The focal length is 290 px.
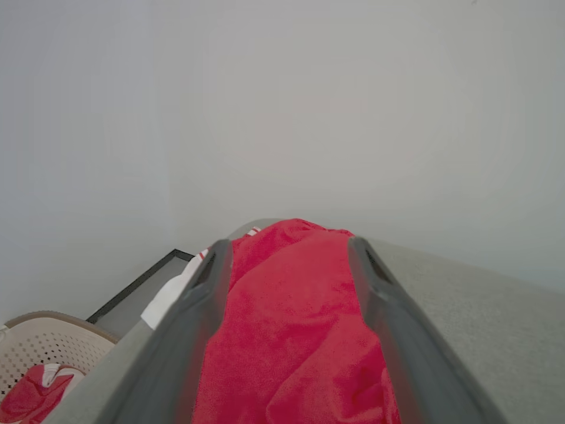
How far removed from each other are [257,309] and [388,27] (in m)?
0.437

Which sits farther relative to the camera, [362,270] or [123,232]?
[123,232]

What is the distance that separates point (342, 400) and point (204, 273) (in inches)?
6.41

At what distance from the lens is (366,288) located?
8.2 cm

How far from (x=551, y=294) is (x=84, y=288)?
33.75 inches

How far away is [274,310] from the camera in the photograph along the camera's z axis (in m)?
0.273

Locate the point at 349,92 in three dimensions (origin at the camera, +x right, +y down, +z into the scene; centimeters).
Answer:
(11.5, -20.4, 48.5)

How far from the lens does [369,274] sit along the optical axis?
8.3cm

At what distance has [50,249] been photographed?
0.561m

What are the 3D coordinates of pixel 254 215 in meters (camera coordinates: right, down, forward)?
(-0.066, 0.009, 0.691)

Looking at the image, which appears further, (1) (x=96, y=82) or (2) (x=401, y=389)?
(1) (x=96, y=82)

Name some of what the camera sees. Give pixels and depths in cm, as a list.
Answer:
- perforated basket [63,347]: 58.9 cm

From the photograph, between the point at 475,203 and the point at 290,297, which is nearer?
the point at 290,297

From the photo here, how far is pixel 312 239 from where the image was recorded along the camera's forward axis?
1.133 feet

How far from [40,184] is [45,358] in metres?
0.362

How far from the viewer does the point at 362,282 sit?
0.280 feet

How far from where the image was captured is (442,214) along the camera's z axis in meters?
0.516

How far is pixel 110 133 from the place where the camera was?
601 millimetres
